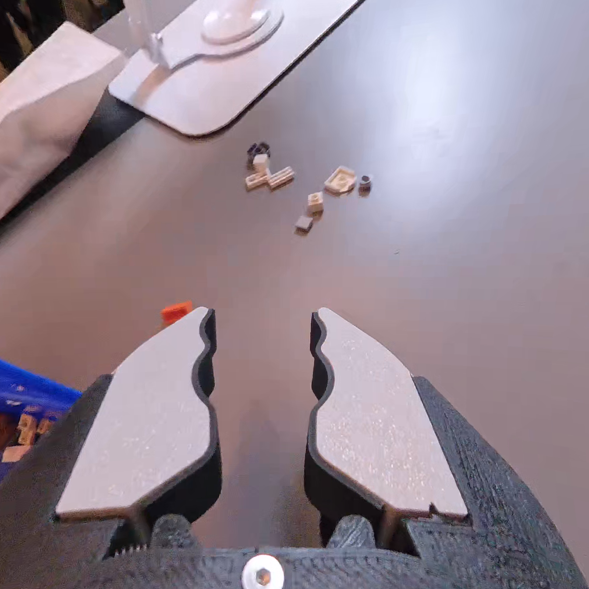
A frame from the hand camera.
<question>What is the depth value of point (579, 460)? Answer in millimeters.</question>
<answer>133</answer>
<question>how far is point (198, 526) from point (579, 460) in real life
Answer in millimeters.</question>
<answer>153</answer>
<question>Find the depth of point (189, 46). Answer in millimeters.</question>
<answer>334</answer>
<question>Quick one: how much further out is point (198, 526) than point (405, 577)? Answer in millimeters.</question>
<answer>96</answer>
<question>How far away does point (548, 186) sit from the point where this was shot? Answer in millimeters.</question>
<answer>196</answer>
